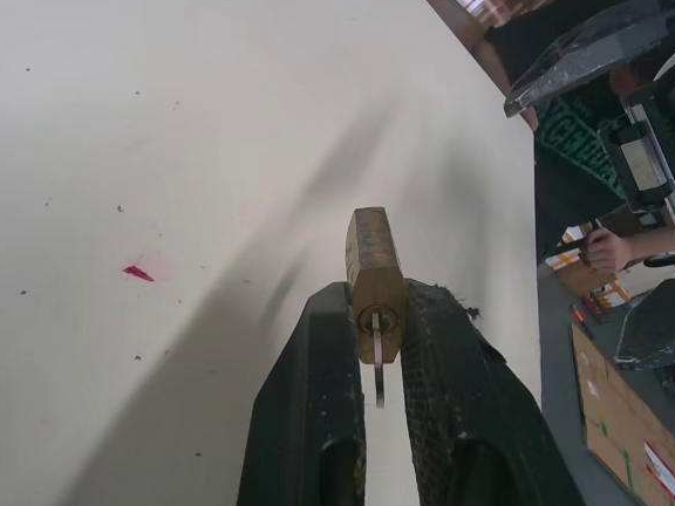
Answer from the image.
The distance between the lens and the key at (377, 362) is 9.1 cm.
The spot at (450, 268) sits 25.0 cm from the camera.
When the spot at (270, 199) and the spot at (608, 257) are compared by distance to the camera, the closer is the spot at (270, 199).
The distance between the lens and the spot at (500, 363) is 7.2 cm.
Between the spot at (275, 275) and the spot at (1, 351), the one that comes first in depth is the spot at (1, 351).
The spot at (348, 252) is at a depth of 10.4 cm.
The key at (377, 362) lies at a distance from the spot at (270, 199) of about 10.2 cm.
